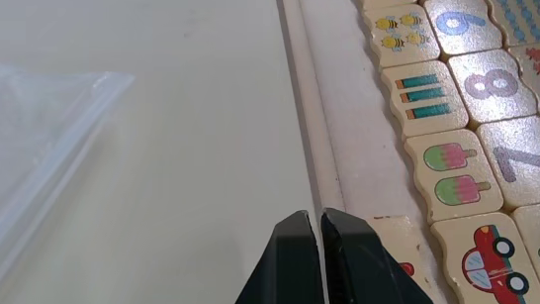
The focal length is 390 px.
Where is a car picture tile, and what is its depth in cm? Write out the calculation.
Location: (489, 268)
Opposite edges: (448, 281), (527, 255)
Size in the image = sqrt((527 - 448)**2 + (281 - 255)**2) = 83 px
Actual size ~ 2.9 cm
Depth = focal length * actual size / size in the image = 390 * 2.9 / 83 = 13.6 cm
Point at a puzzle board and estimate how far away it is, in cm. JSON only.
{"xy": [359, 162], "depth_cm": 15.4}
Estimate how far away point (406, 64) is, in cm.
17.1
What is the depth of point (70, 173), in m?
0.165
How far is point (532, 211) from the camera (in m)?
0.137
